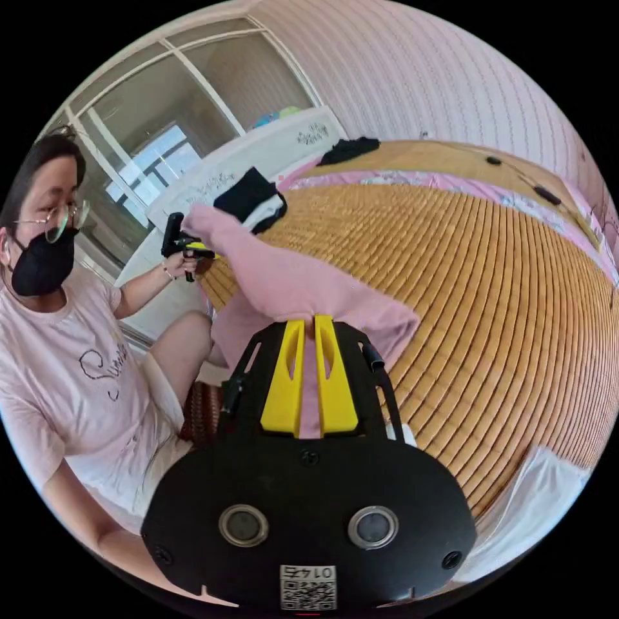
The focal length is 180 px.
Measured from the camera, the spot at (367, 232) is 524 millimetres away.
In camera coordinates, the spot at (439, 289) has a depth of 332 millimetres.
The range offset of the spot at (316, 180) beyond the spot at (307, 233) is 391 millimetres.
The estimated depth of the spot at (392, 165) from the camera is 778 millimetres.
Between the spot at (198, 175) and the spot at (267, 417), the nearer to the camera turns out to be the spot at (267, 417).
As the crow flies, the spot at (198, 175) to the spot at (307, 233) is 1158 millimetres.
